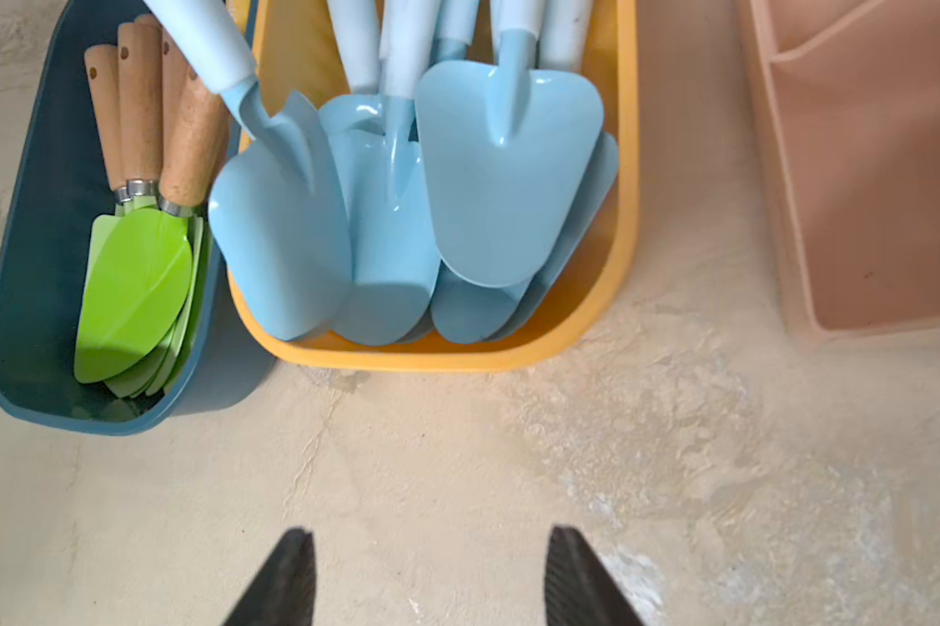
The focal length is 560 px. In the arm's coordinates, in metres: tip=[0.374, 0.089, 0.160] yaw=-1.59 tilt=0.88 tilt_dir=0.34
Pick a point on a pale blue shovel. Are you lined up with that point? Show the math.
Pale blue shovel: at (511, 123)
Going straight down, the gripper lands at: (576, 514)
Error right in the image ≈ -0.008 m
Error up in the image ≈ 0.141 m
Image right, in the arm's axes = (cos(yaw), sin(yaw)) = (cos(-1.59), sin(-1.59)) = (-0.019, -1.000)
Image up, in the arm's axes = (-sin(yaw), cos(yaw)) = (1.000, -0.019)
Move = error right × image right + error up × image up = -0.008 × (-0.019, -1.000) + 0.141 × (1.000, -0.019) = (0.141, 0.005) m
Target = tip + move = (0.374, 0.089) + (0.141, 0.005) = (0.515, 0.094) m
Distance to move = √(0.141² + 0.005²) = 0.141 m
Lined up (within 0.02 m)? 0.141 ≥ 0.02, so no
